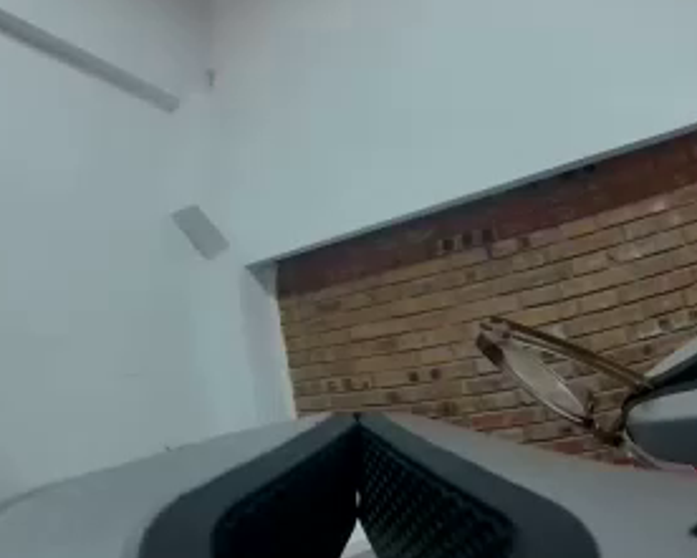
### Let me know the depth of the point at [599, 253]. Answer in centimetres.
Close to 101.6 cm.

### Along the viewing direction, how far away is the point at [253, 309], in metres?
It's roughly 1.445 m from the lens.

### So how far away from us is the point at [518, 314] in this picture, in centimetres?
About 112.4 cm from the camera.

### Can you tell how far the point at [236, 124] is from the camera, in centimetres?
150.1 cm.

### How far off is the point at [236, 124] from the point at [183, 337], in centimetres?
roughly 89.6 cm

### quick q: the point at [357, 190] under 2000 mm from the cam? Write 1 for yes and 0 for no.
1

